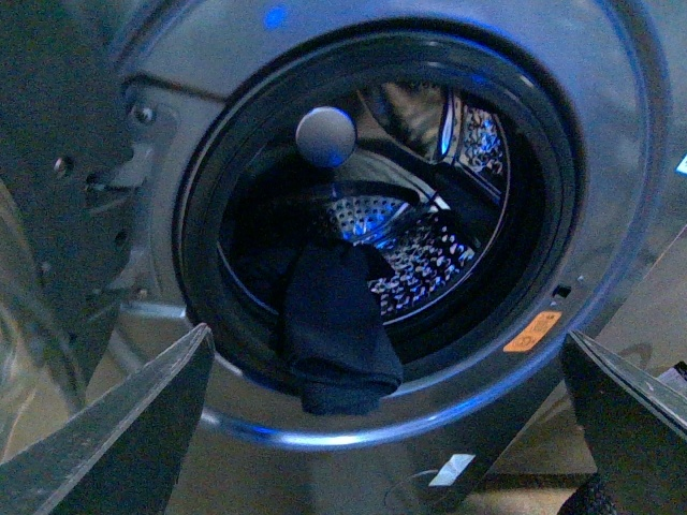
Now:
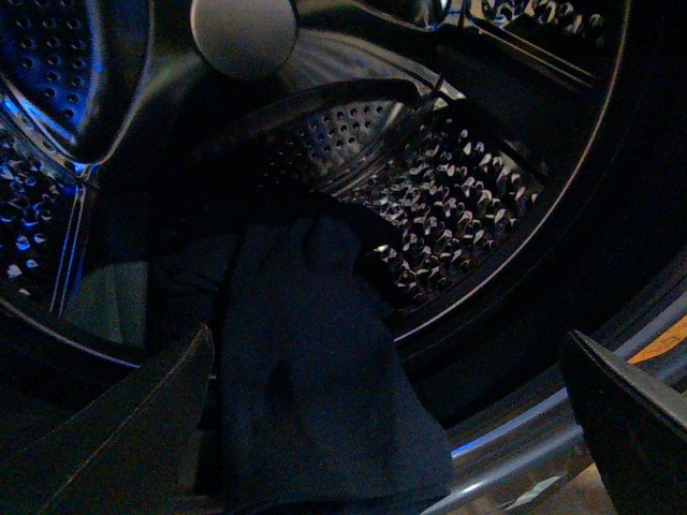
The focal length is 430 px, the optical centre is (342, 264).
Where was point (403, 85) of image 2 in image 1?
[410, 192]
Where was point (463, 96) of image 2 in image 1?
[448, 207]
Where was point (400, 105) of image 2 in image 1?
[407, 204]
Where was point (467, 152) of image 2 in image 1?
[443, 240]
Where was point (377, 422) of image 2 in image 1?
[369, 342]
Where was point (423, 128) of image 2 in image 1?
[419, 222]
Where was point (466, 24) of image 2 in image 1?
[456, 164]
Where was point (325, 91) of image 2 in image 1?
[359, 185]
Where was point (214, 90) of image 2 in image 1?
[292, 168]
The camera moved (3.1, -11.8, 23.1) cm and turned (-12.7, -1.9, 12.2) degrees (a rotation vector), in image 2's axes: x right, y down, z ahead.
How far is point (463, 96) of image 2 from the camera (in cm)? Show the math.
Same point in image 1: (448, 207)
Lens distortion: small
Without the rotation = (448, 207) rotated by (12.7, 1.9, -12.2) degrees = (444, 80)
Disparity in x = 444 - 463 = -19 px
Pixels from centre = 444 - 342 = 102 px
Depth = (focal length × move right - pixels from centre × move ahead) / disparity = (430 × 3.1 - 102 × 23.1) / (-19) = (1333 - 2356.2) / (-19) = -1023.2 / (-19) = 53.9 cm
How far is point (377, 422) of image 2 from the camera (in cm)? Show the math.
Same point in image 1: (369, 342)
Lens distortion: small
Without the rotation = (369, 342) rotated by (12.7, 1.9, -12.2) degrees = (388, 238)
Disparity in y = 238 - 422 = -184 px
Pixels from centre = 238 - 264 = -26 px
Depth = (focal length × move down - pixels from centre × move ahead) / disparity = (430 × (-11.8) - (-26) × 23.1) / (-184) = (-5074 - (-600.6)) / (-184) = -4473.4 / (-184) = 24.3 cm
